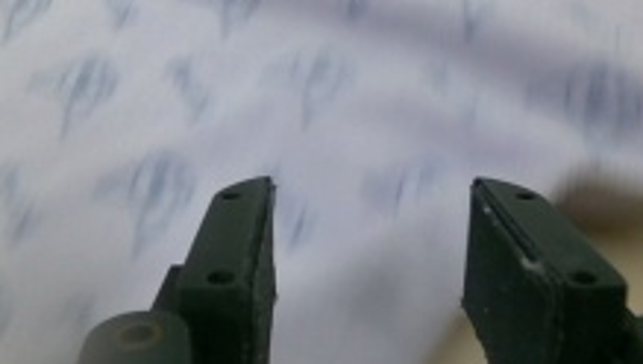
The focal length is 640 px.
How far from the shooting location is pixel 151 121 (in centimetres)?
22.9

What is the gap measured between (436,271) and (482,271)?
9.2 cm

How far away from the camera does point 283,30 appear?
24.2 centimetres

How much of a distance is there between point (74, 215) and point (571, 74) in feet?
0.558

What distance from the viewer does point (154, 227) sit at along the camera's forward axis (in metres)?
0.210

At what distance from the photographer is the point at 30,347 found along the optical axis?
7.72 inches

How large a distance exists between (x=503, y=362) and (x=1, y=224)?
0.184 meters

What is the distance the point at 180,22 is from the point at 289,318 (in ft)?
0.433

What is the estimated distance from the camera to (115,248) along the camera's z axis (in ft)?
0.682

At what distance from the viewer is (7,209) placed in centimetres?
21.7

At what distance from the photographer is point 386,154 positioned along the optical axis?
21.1 centimetres

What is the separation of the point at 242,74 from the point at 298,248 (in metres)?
0.074

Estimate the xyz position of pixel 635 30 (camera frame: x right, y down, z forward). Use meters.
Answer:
(0.103, -0.050, 0.211)

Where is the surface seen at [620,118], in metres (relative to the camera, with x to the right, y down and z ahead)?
(0.092, -0.019, 0.197)

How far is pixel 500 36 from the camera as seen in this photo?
21.8 centimetres

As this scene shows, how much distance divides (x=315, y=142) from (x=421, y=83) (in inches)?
1.66

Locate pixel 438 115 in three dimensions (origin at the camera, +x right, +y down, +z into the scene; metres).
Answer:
(0.039, -0.022, 0.215)

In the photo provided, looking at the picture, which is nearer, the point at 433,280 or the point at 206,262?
the point at 206,262

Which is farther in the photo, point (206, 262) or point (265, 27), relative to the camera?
point (265, 27)

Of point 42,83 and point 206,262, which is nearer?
point 206,262

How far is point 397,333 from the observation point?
7.19 inches
